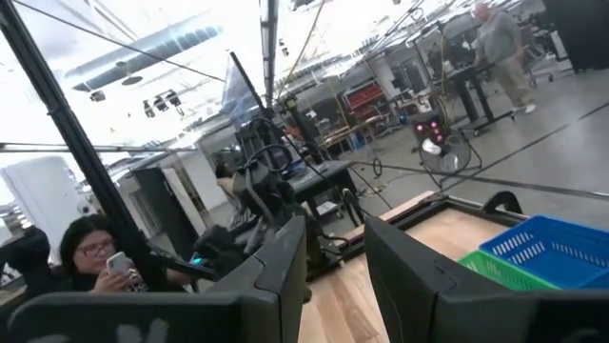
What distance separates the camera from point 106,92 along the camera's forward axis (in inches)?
151.26

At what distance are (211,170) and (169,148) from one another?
2.037 ft

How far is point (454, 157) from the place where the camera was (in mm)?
3318

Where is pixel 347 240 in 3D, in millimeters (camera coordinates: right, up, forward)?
(110, -174, 802)

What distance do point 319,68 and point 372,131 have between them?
1.194m

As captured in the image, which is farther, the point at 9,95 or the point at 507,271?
the point at 9,95

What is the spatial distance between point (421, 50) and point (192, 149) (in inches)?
136.94

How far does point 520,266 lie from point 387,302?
503 millimetres

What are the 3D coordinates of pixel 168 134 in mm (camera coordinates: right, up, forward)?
(-1825, 514, 4116)

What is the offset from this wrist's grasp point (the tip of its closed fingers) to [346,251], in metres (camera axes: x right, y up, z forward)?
(0.094, -0.178, 0.673)

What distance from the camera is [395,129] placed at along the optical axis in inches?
177.01

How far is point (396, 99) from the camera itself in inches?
174.74

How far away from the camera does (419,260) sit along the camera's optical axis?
71 mm

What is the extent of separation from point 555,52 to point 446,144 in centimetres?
253.3

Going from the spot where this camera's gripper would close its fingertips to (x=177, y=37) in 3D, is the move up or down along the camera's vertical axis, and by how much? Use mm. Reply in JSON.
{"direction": "up", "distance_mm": 1557}

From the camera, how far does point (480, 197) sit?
2.638 metres

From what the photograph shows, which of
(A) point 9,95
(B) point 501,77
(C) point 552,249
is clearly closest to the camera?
(C) point 552,249

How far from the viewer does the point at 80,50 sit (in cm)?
320.4

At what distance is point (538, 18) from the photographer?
13.911ft

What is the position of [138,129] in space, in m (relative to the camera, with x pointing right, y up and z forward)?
(-2.179, 0.577, 4.010)

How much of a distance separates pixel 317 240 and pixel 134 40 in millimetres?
3625

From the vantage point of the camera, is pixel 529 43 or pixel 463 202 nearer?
pixel 463 202

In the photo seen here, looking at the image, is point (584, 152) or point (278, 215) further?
point (584, 152)

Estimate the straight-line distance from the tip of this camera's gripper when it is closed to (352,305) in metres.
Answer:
0.532

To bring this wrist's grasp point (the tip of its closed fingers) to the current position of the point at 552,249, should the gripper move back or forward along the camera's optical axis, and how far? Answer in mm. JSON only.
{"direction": "forward", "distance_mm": 359}

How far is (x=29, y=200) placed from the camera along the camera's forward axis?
10.809 feet

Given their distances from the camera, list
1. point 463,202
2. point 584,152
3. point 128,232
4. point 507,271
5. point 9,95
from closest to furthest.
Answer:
point 507,271 < point 128,232 < point 463,202 < point 584,152 < point 9,95
